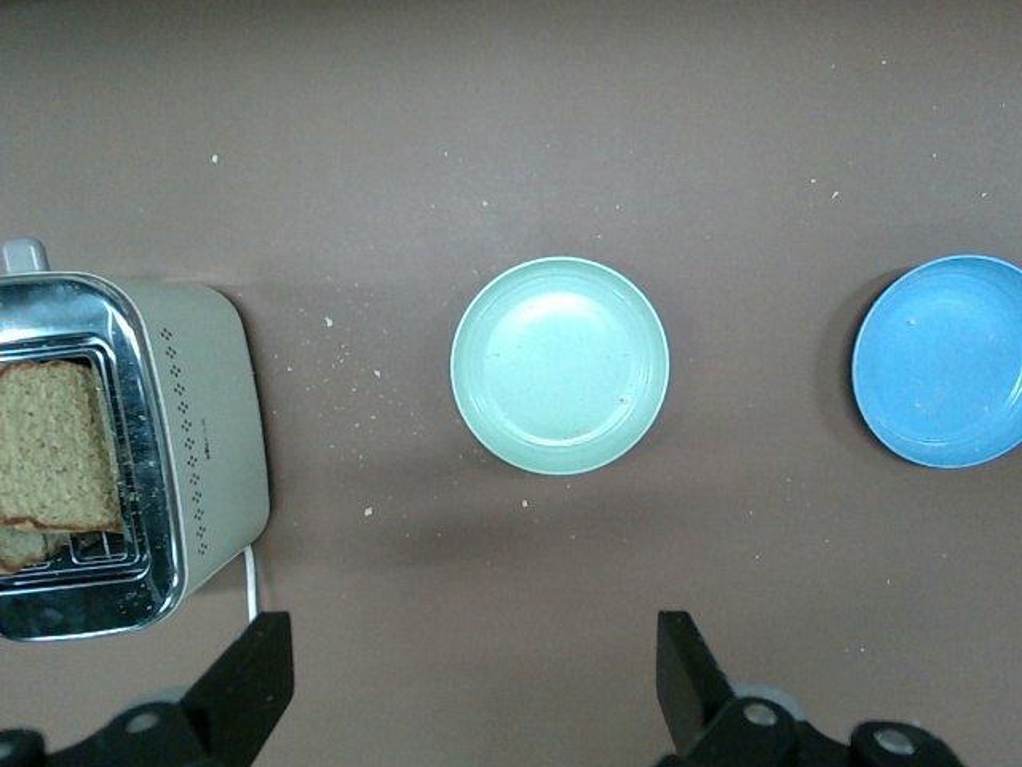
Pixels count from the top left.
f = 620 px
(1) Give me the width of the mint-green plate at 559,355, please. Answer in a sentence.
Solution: The physical width of the mint-green plate at 559,355 comes out to 199 millimeters.
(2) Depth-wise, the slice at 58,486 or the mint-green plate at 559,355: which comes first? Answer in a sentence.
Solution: In this photo, of the slice at 58,486 and the mint-green plate at 559,355, the one closer to the camera is the slice.
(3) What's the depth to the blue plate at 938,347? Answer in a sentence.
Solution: The camera sees the blue plate at 938,347 at a depth of 578 millimeters.
